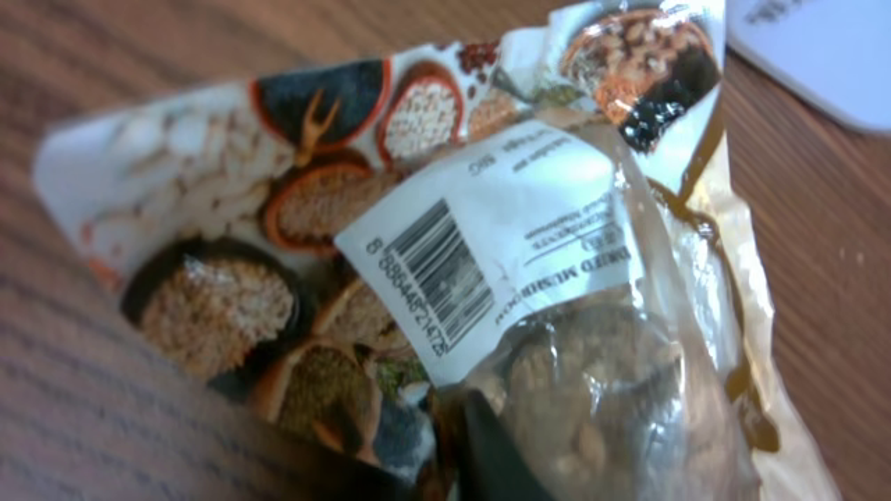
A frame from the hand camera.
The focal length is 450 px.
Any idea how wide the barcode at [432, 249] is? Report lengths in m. About 0.013 m.
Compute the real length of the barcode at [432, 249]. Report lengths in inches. Maybe 1.0 in.
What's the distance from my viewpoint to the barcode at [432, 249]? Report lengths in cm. Roughly 9.5 cm.
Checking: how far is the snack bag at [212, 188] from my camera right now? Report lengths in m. The depth is 0.097 m.
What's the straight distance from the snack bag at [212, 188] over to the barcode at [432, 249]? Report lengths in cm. I get 4.9 cm.
